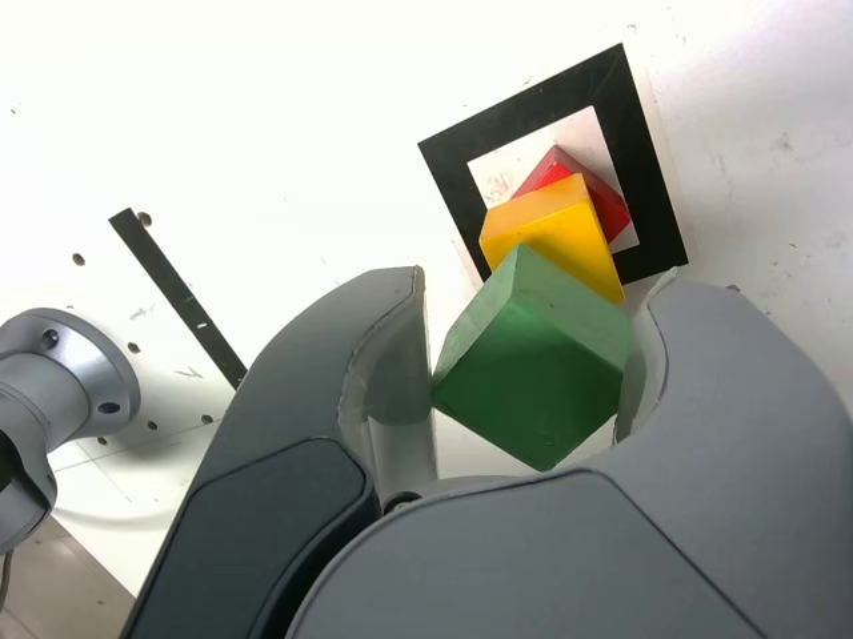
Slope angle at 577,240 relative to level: 1 degree
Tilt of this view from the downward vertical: 31 degrees
